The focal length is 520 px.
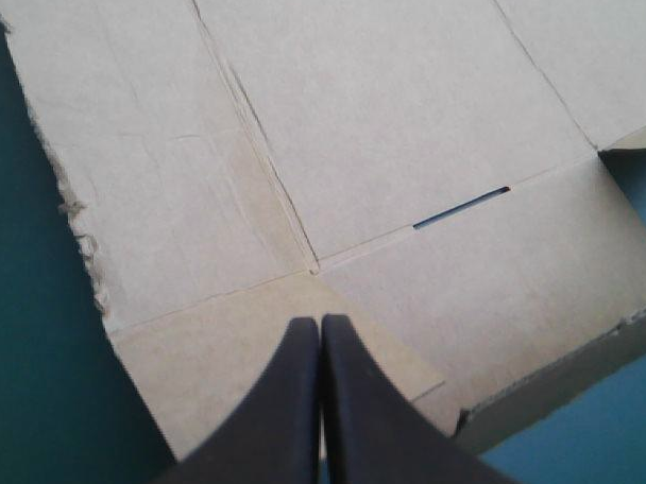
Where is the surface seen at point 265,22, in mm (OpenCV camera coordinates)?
(-34, -131, 308)

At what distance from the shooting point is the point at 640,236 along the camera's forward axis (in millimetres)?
293

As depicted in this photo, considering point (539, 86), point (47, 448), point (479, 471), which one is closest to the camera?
point (479, 471)

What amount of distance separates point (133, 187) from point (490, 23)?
0.237 m

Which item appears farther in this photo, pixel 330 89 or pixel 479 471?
pixel 330 89

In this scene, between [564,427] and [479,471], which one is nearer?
[479,471]

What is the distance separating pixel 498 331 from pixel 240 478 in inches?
8.90

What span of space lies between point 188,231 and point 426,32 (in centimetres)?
18.9

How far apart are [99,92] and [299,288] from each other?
0.154m

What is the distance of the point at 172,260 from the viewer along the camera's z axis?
25.9 cm

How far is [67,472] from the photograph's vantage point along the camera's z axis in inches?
8.92

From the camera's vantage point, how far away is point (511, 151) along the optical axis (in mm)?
300

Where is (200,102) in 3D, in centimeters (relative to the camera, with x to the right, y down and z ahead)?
(-6.8, -7.7, 28.6)

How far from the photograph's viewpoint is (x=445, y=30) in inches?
12.67

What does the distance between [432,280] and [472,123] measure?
0.099 metres

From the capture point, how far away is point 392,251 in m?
0.273

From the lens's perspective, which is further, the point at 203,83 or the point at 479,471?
the point at 203,83

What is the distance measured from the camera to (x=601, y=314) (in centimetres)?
27.6

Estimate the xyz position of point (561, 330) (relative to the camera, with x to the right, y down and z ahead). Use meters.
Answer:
(0.120, 0.044, 0.271)

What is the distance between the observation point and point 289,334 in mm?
106

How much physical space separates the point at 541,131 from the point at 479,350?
0.136 m

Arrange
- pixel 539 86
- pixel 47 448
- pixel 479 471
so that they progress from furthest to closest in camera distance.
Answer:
pixel 539 86, pixel 47 448, pixel 479 471

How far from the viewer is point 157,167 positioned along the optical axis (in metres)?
0.273
